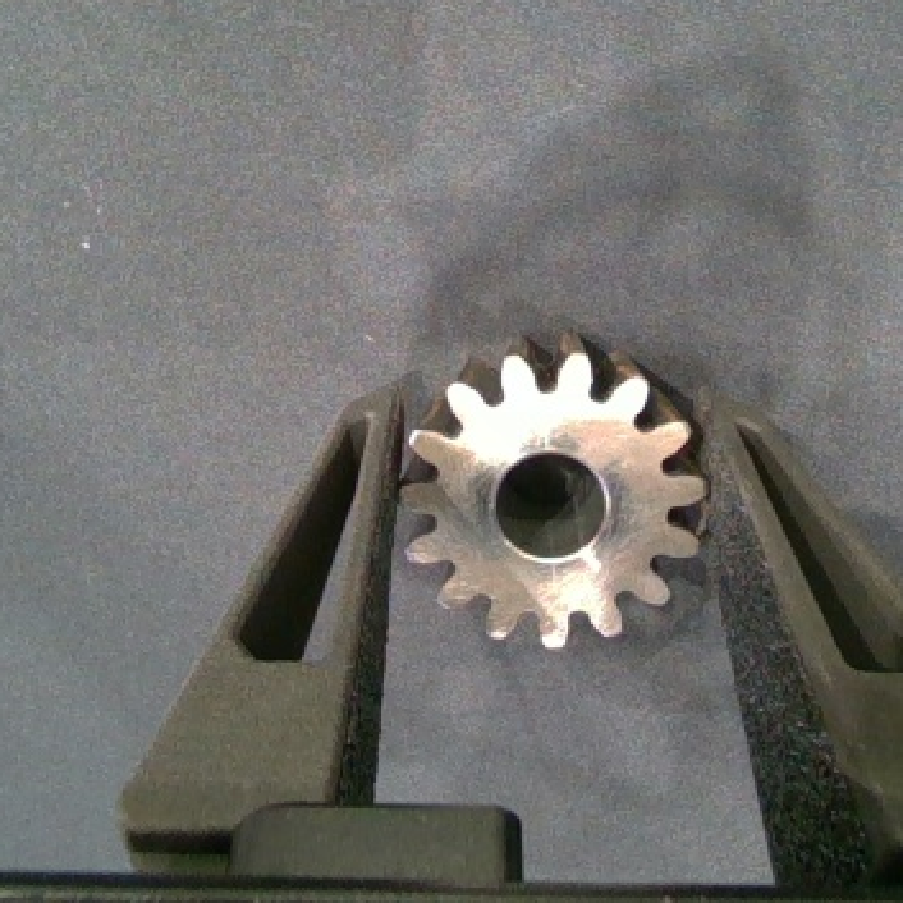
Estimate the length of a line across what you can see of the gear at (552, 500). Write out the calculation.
Actual span ≈ 4.2 cm
Opposite edges: (537, 616), (575, 337)
Apparent span = √((575 - 537)² + (616 - 337)²) = 282 px
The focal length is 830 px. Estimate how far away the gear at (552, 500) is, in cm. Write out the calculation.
Depth = focal length × actual span / apparent span = 830 × 4.2 / 282 = 12.4 cm
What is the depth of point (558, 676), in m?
0.15
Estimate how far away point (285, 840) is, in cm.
6.1
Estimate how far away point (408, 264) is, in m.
0.13
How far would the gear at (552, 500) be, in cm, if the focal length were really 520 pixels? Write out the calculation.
Depth = focal length × actual span / apparent span = 520 × 4.2 / 282 = 7.7 cm
